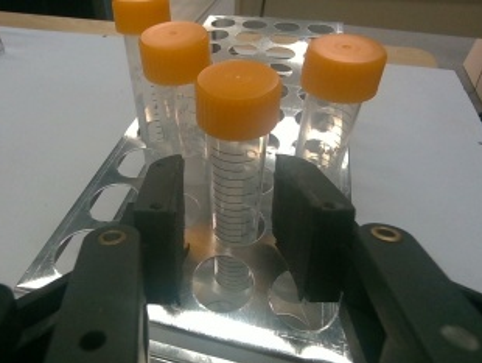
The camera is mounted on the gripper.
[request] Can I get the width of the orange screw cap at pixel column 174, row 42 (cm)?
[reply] 2.0 cm.
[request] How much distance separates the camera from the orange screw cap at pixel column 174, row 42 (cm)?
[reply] 9.5 cm.
